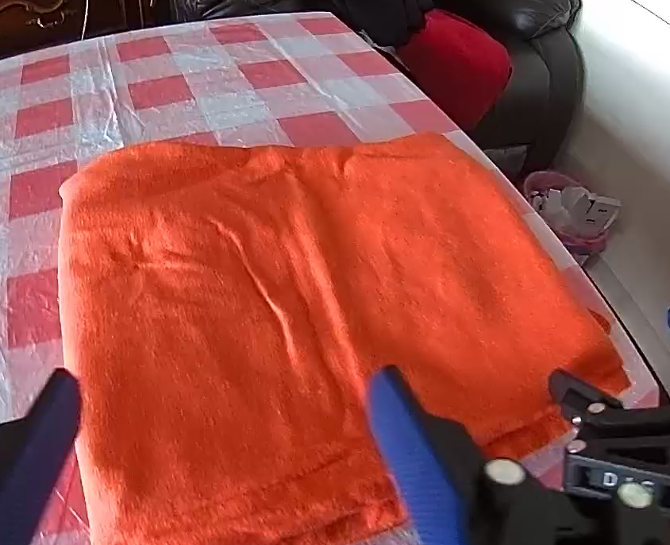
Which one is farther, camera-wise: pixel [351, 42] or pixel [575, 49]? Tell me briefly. Between pixel [351, 42] and pixel [575, 49], the object deeper in the scene is pixel [575, 49].
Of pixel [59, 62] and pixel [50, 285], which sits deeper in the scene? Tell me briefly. Comparing pixel [50, 285] and pixel [59, 62], the more distant object is pixel [59, 62].
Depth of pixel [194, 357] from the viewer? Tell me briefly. Along the camera's viewing axis, pixel [194, 357] is 24.6 centimetres out.
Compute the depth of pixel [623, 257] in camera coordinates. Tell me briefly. The distance from the camera to pixel [623, 257] is 106.1 centimetres.
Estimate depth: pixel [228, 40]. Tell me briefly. In camera coordinates, pixel [228, 40] has a depth of 52.4 centimetres.
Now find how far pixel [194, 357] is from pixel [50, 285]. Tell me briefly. Measured in 3D, the distance from pixel [50, 285] to pixel [194, 357] is 11.8 centimetres.
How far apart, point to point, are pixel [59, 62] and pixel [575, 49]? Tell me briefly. The direct distance between pixel [59, 62] and pixel [575, 49] works out to 105.0 centimetres.
